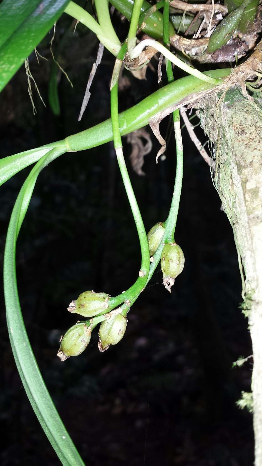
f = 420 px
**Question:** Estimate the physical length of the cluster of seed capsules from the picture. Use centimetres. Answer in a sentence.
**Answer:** The estimated length of the cluster of seed capsules is 6.4cm.

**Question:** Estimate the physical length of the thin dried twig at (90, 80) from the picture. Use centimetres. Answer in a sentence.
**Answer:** The estimated length of the thin dried twig at (90, 80) is 4.1cm.

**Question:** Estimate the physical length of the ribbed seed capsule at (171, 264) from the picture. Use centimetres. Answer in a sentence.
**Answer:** The estimated length of the ribbed seed capsule at (171, 264) is 2.0cm.

